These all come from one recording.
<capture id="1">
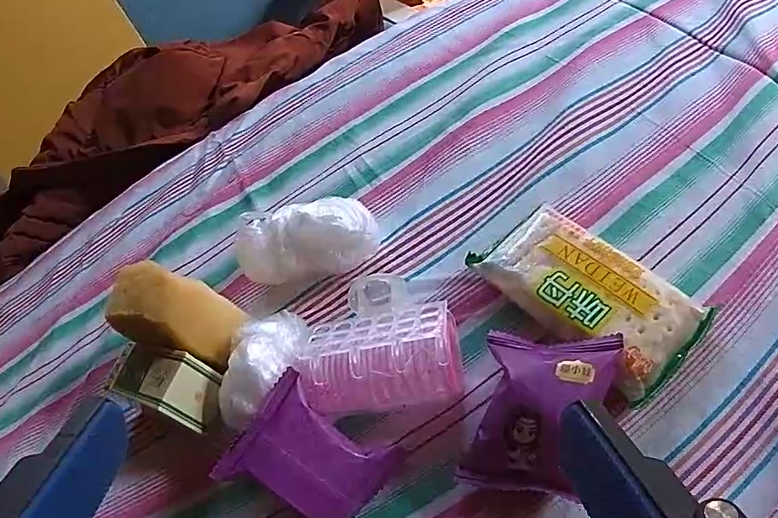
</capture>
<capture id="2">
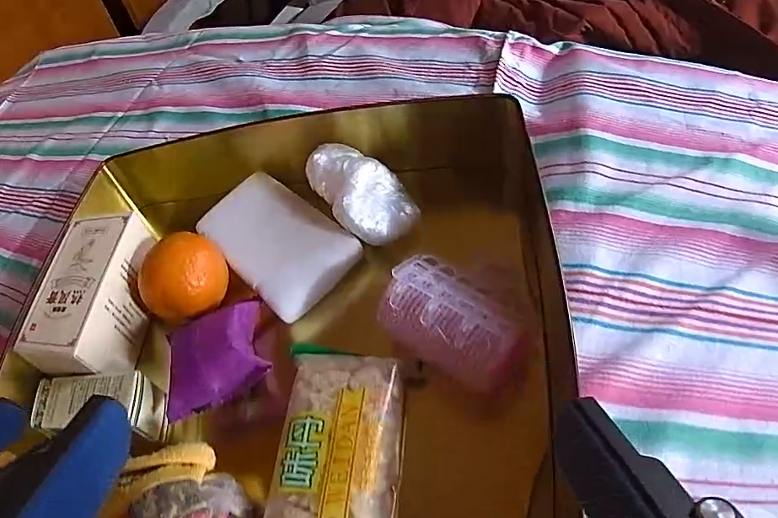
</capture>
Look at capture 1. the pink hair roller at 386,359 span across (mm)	67
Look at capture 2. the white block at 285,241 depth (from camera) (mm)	281
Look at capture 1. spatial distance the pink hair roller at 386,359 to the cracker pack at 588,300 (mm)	86
